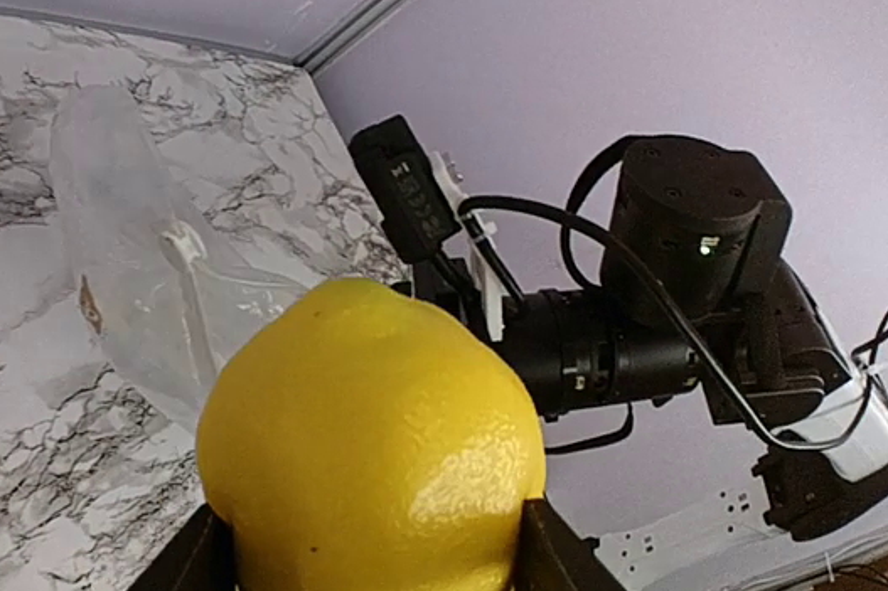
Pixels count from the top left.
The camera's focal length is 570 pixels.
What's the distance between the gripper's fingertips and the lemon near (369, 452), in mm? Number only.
30
